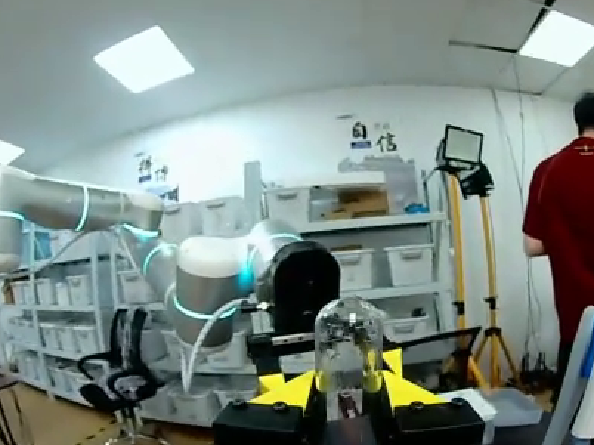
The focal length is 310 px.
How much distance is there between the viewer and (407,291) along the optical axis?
1684 mm

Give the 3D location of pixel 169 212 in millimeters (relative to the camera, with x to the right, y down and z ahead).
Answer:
(-888, -91, 2037)

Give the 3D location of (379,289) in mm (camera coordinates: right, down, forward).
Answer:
(487, 395, 1786)

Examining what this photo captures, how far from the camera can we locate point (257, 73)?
2279mm

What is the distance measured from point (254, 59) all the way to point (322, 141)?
2.838 ft

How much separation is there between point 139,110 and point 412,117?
8.003ft

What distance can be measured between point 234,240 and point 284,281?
0.671 ft

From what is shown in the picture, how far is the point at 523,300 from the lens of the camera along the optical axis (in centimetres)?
193.9

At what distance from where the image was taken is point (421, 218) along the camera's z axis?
5.636ft

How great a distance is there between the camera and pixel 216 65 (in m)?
2.12

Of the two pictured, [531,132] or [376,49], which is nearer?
[376,49]

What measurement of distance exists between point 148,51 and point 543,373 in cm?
383.7

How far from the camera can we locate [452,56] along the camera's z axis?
195.9 centimetres

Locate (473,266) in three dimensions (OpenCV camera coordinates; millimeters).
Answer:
(1328, 313, 2071)

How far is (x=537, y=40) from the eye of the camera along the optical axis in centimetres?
147.2

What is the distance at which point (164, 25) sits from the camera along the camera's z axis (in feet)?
5.22

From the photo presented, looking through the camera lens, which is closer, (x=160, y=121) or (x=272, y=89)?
(x=272, y=89)

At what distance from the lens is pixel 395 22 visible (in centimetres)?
168.9

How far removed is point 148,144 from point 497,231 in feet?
10.71

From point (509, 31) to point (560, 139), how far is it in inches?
50.71
